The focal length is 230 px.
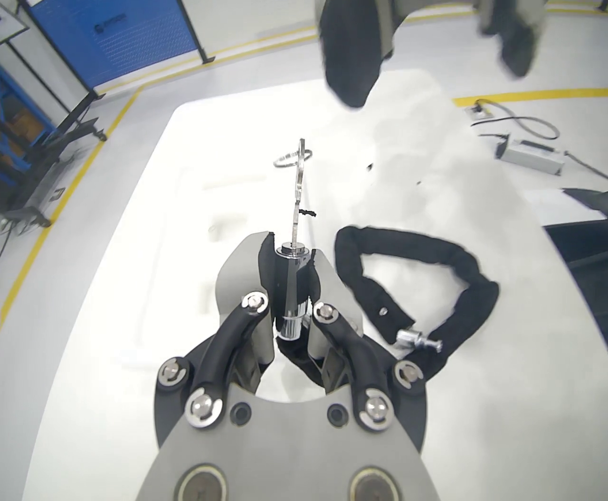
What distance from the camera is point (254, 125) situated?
0.45 meters

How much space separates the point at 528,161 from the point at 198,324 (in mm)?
1502

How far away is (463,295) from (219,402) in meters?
0.24

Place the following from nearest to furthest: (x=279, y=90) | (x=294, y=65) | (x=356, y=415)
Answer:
(x=356, y=415) < (x=279, y=90) < (x=294, y=65)

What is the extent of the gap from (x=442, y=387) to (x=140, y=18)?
3.51 metres

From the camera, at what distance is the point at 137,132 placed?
1.90 metres

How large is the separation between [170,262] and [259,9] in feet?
9.96

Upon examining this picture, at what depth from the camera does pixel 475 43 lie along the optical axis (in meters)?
1.63

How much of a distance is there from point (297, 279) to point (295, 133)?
389 mm

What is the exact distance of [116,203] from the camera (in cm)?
143.1

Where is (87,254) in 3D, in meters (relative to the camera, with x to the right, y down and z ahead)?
(-1.164, 0.000, 1.248)

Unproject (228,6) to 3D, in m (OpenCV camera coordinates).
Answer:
(-0.612, -2.427, 2.040)

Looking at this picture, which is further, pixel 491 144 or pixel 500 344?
pixel 491 144

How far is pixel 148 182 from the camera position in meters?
0.41

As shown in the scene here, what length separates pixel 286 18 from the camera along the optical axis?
215.9cm

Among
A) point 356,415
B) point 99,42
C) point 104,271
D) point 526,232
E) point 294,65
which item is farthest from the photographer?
point 99,42

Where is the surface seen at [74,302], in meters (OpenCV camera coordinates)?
(-1.094, 0.245, 1.089)

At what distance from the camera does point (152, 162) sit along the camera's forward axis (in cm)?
44.2

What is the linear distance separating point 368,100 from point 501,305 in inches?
16.82

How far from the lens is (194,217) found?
0.30 meters

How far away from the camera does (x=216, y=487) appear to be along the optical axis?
0.153ft

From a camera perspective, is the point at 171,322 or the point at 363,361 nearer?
the point at 363,361

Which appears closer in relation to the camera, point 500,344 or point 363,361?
point 363,361
